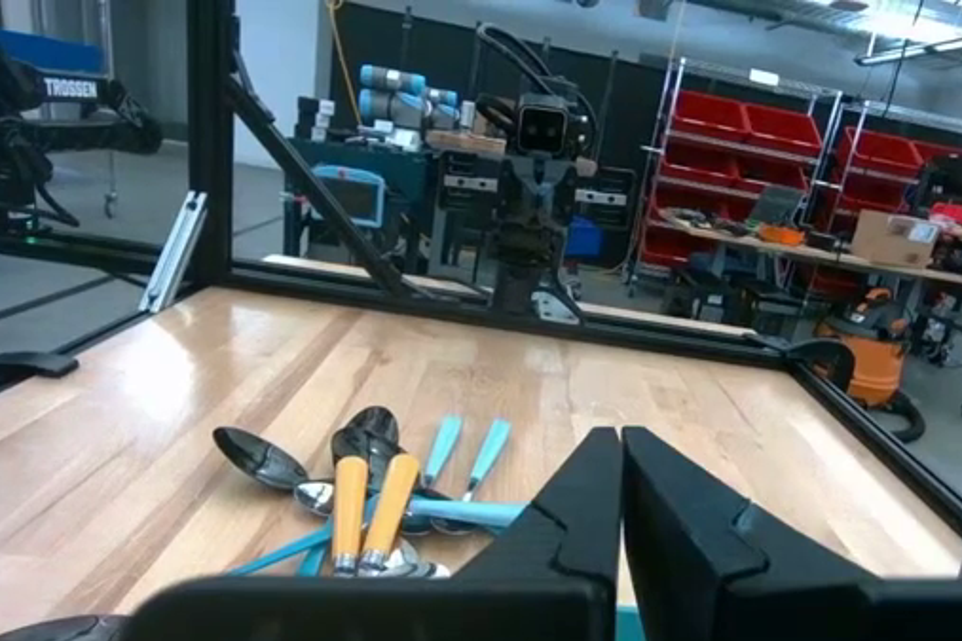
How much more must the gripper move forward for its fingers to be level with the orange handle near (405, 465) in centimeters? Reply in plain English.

Along where the gripper points, the separation between its tips and the orange handle near (405, 465) is 24.7 cm.

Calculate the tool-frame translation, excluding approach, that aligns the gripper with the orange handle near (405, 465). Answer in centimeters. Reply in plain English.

In the gripper's own frame, pointing the fingers straight at the orange handle near (405, 465) calls for a shift of 10.8 cm to the left and 15.5 cm down.

